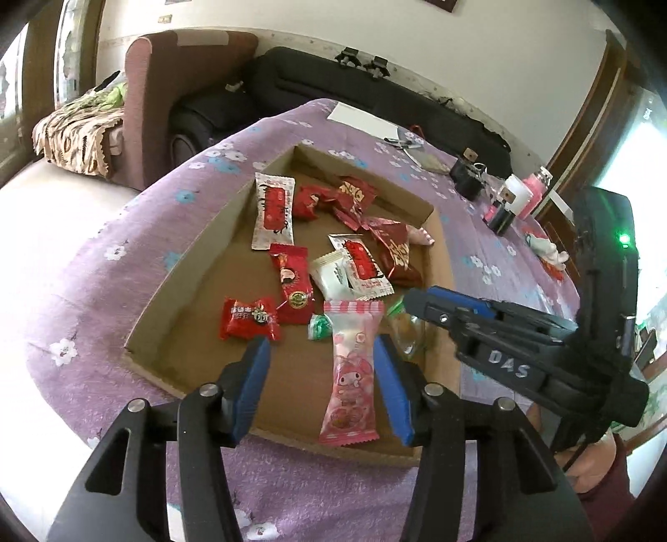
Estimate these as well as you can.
I want the one farther from the camera, the long white-and-red packet near <274, 210> or the small red packet near <250, 319>. Reply in plain English.
Between the long white-and-red packet near <274, 210> and the small red packet near <250, 319>, the one lying at greater depth is the long white-and-red packet.

From the camera's point of view, is the shallow cardboard tray near <196, 267> or the pink cartoon-printed packet near <352, 375> farther away? Reply in plain English.
Between the shallow cardboard tray near <196, 267> and the pink cartoon-printed packet near <352, 375>, the one that lies farther from the camera is the shallow cardboard tray.

Which is closest to the camera between the spot at pixel <440, 315> and the white sachet near <332, 275>? Reply in plain English.
Measured from the camera, the closer of the spot at pixel <440, 315> and the white sachet near <332, 275> is the spot at pixel <440, 315>.

What's the camera depth reading for the round seal near <297, 300>? Reply in plain English.
From where the picture was taken, the round seal near <297, 300> is about 17.7 centimeters away.

Checking: how far is the small green wrapped candy near <319, 327> from my camera right now? Reply in plain English.
The small green wrapped candy near <319, 327> appears at a camera distance of 17.7 centimeters.

